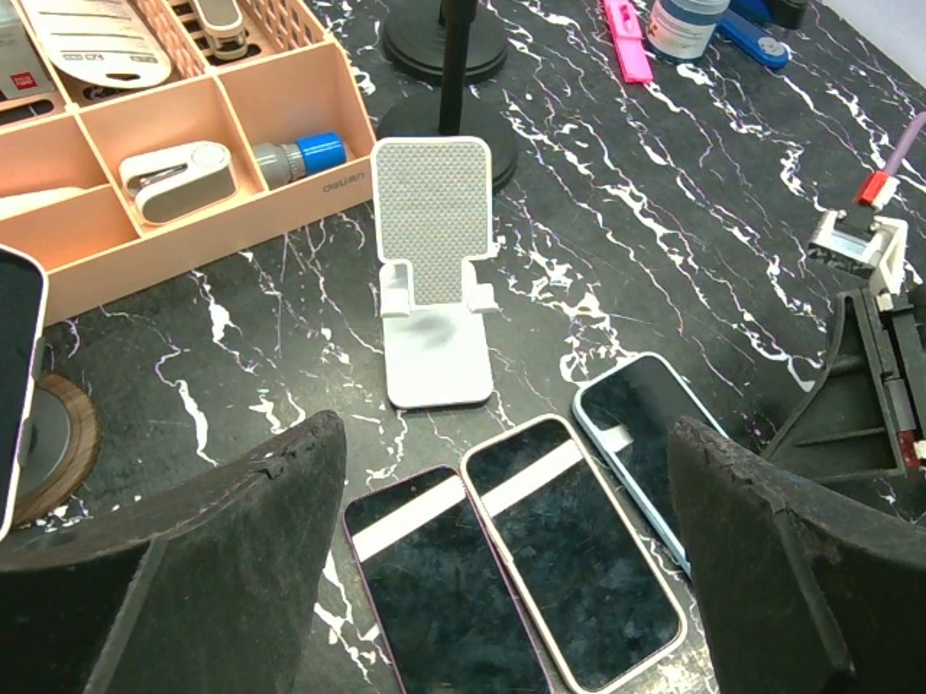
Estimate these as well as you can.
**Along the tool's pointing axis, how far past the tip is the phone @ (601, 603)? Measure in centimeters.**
3cm

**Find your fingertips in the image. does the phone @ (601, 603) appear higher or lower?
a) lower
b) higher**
a

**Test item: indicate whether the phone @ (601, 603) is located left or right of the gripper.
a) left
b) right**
b

